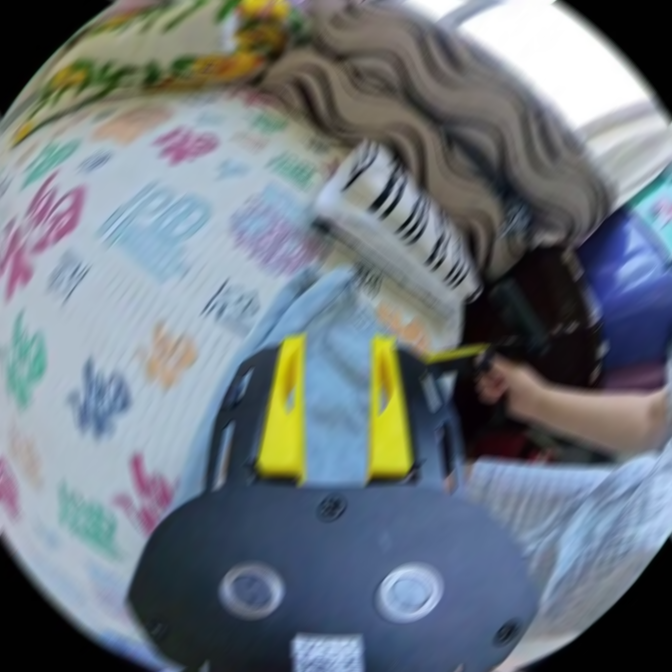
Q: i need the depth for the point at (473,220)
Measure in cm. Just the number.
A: 54.6
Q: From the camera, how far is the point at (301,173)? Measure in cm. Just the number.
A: 38.8
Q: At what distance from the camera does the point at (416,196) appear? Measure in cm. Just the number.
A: 34.1
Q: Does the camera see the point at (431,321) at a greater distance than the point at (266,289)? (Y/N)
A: Y
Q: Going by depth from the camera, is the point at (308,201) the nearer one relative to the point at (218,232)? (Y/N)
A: N
